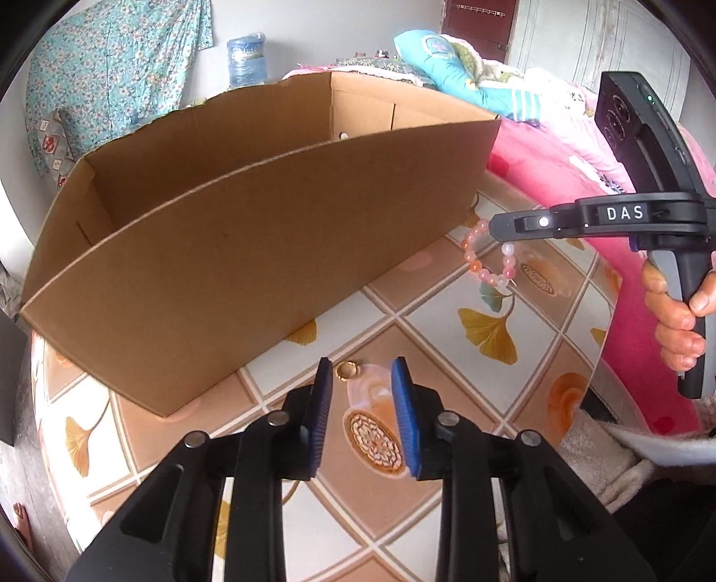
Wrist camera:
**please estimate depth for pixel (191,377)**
120 mm

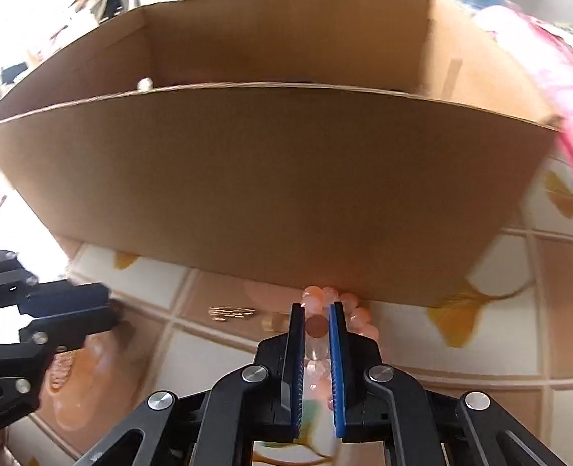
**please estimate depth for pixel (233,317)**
139 mm

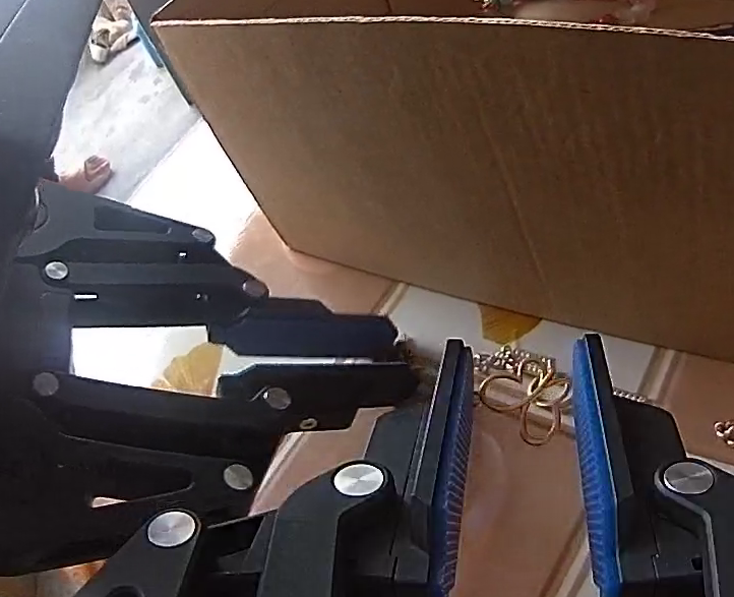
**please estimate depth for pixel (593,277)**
157 mm

